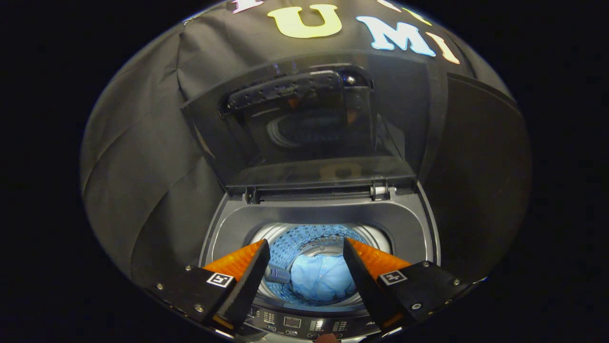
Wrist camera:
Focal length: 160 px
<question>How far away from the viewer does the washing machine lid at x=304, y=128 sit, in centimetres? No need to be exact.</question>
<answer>It's about 21 cm away.</answer>
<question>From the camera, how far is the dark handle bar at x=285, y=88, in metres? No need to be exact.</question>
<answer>It's about 0.16 m away.</answer>
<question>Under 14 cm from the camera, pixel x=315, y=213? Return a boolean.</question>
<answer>false</answer>
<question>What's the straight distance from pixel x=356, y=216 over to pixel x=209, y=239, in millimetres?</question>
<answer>Looks like 277 mm.</answer>
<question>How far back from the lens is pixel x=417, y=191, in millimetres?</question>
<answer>Estimated at 224 mm.</answer>
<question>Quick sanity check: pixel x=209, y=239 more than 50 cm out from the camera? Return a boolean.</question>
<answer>false</answer>
